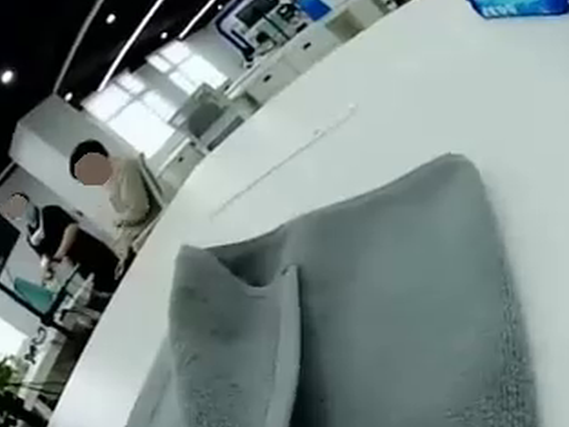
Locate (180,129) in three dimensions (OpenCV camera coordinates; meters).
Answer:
(-0.736, -0.634, 2.695)

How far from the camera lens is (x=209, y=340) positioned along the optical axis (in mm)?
189

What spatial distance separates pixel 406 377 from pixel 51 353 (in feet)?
6.594

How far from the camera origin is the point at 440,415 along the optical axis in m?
0.114

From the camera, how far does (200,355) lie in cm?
18.0

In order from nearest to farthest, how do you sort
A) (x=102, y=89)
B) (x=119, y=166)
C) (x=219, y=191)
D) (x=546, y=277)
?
(x=546, y=277), (x=219, y=191), (x=119, y=166), (x=102, y=89)

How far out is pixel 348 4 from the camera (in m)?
2.604

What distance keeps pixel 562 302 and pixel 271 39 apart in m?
5.591

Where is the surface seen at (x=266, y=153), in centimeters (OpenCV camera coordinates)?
(-3.0, -10.5, 66.2)

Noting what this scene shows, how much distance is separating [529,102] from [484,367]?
20.4cm

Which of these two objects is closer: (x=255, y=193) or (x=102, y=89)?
(x=255, y=193)

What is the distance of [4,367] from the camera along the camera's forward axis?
76.53 inches

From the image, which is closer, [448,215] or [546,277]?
[546,277]

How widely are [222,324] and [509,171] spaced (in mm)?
188

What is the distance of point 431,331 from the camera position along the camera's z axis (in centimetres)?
14.7

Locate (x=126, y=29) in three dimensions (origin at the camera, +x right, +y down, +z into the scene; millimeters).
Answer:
(-2014, -2593, 4446)

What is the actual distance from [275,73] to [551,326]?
2.666 meters

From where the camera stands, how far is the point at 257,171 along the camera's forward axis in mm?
616

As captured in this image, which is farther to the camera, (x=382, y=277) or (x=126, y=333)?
(x=126, y=333)

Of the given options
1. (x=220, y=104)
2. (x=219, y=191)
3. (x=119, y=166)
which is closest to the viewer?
(x=219, y=191)

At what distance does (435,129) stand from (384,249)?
14.7 centimetres

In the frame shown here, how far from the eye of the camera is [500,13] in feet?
1.203

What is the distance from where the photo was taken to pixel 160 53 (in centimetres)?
564.1
